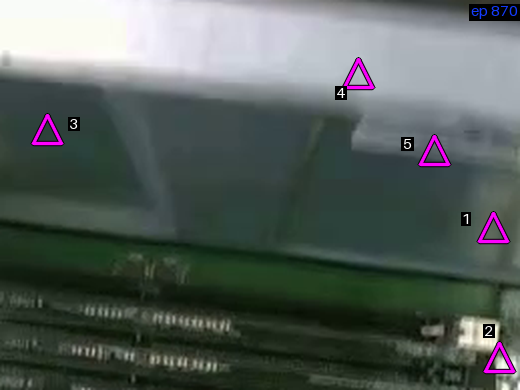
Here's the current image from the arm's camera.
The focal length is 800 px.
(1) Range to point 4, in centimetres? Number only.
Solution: 5.3
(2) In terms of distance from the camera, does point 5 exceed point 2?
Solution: No.
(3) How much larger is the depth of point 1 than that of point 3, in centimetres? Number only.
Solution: 2.3
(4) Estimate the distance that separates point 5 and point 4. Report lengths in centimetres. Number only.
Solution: 5.4
